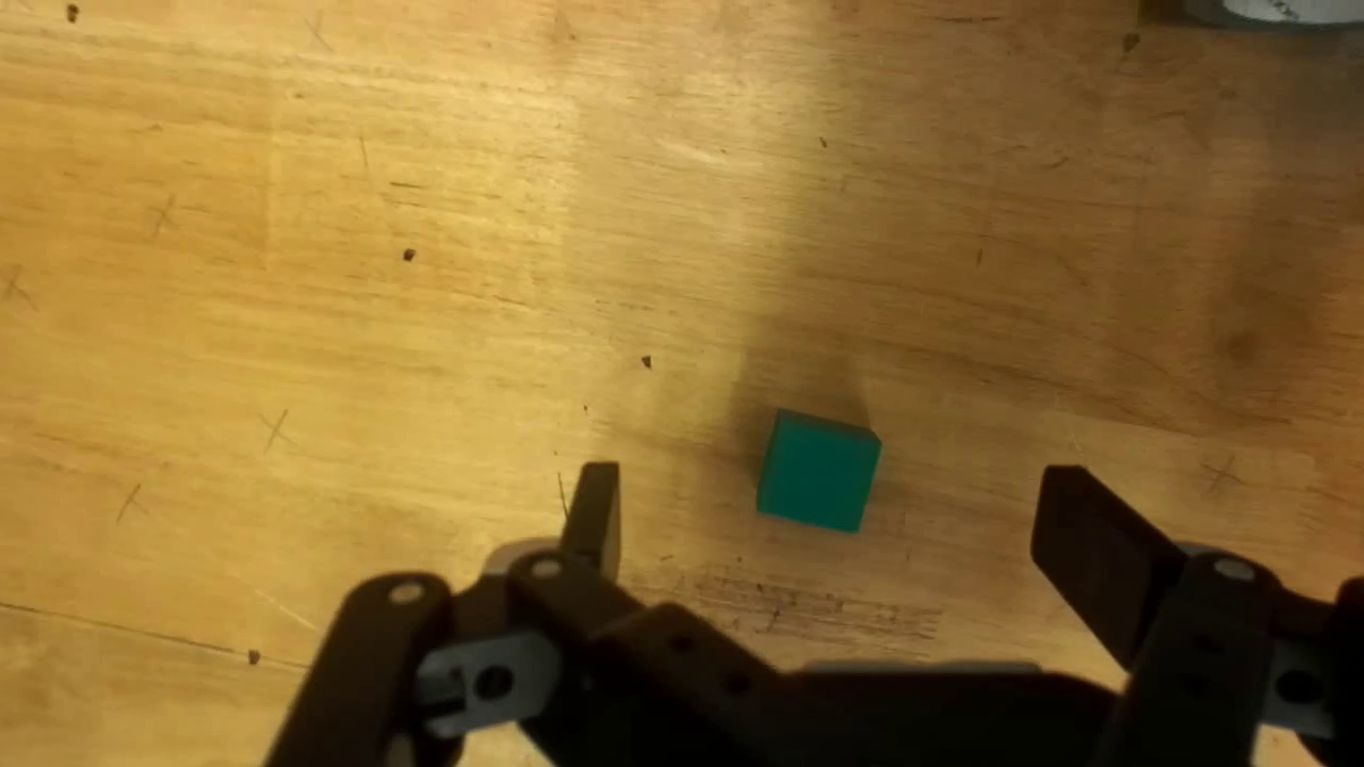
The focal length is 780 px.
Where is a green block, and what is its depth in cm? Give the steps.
Position in the image: (822, 459)
Edges: (765, 459), (871, 484)
Size in the image = √((871 − 765)² + (484 − 459)²) = 109 px
Physical size ≈ 3.5 cm
Distance from the camera = focal length × physical size ÷ size in the image = 780 × 3.5 ÷ 109 = 25.0 cm
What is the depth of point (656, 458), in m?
0.282
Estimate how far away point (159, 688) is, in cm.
31.2
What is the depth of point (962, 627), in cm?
28.3
